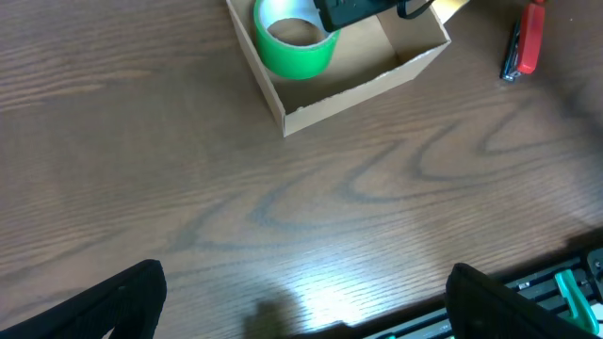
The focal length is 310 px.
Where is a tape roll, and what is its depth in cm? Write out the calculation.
Pixel: (298, 62)
Edge pixels: (256, 40), (336, 40)
Size in the image = 336 - 256 = 80 px
Actual size ≈ 8.9 cm
Distance = focal length * actual size / size in the image = 310 * 8.9 / 80 = 34.5 cm
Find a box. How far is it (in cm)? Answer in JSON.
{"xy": [388, 47], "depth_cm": 41.2}
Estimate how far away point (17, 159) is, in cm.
37.1
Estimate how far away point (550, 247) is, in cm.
39.4
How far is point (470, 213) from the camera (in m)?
0.39
